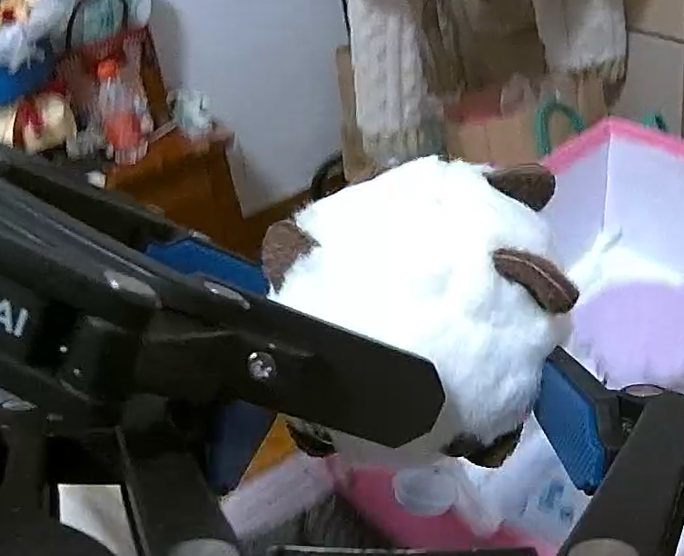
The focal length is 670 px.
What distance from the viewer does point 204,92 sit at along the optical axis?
59.55 inches

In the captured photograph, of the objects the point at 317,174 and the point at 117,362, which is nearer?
the point at 117,362

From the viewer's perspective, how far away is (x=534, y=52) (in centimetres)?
141.8

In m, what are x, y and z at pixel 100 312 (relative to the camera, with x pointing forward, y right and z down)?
(0.086, -0.032, 0.005)

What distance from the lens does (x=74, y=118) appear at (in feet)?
3.913

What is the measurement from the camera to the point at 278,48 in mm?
1559

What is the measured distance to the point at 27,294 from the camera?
8.4 centimetres

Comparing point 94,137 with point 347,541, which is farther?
point 94,137

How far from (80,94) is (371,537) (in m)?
1.084

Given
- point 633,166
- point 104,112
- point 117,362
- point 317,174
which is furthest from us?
point 317,174

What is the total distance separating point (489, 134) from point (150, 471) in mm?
1174

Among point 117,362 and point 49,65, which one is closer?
point 117,362

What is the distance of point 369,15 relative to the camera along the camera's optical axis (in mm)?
1012

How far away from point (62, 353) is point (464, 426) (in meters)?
0.079

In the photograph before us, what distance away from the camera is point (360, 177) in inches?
65.26

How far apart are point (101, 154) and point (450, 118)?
68.3 centimetres

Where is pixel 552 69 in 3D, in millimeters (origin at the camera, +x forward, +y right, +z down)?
(1265, 419, -414)

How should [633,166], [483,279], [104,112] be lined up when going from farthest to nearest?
[104,112] > [633,166] > [483,279]

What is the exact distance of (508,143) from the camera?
3.873 feet

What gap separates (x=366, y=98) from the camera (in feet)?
3.610

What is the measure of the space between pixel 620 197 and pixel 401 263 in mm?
391

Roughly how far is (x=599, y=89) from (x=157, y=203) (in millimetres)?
866

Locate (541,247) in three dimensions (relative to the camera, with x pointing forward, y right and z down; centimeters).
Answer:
(13.5, 4.1, -0.6)
